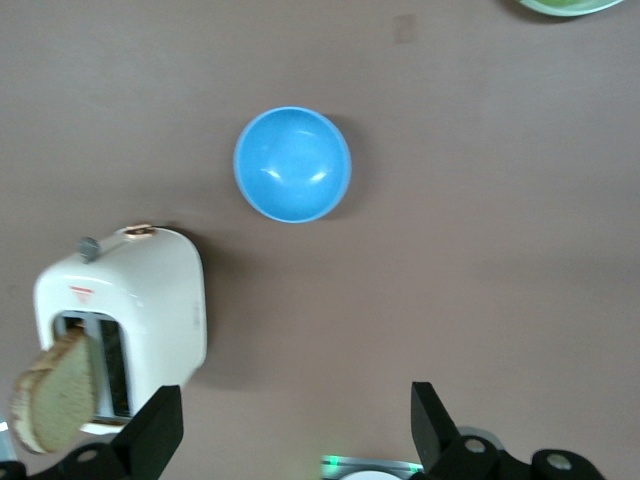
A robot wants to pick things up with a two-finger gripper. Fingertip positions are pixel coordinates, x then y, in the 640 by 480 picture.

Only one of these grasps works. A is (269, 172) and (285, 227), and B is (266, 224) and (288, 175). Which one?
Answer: B

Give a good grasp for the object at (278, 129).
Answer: [[306, 180], [329, 217]]

